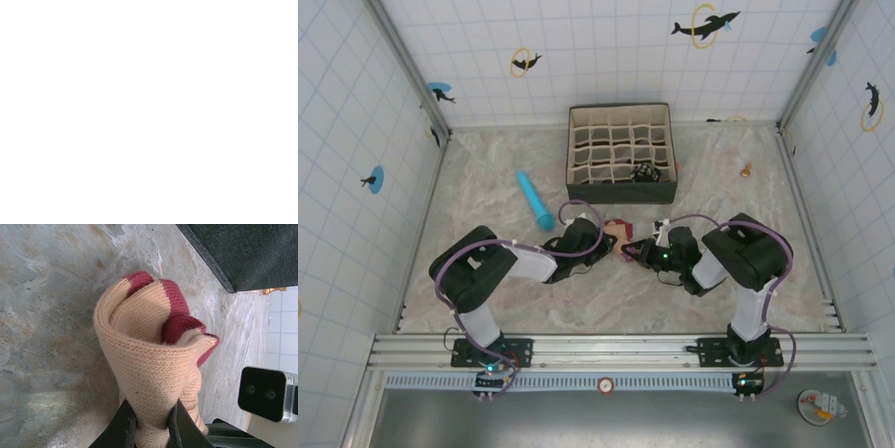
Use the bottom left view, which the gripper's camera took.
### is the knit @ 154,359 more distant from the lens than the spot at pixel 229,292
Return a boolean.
false

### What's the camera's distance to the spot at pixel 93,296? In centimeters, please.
Approximately 9.6 centimeters.

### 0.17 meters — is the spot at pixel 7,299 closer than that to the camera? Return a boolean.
true

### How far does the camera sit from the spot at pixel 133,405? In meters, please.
Around 0.074 meters.

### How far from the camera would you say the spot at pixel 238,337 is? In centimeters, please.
29.6 centimeters.

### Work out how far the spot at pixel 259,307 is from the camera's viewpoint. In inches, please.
It's 16.6 inches away.

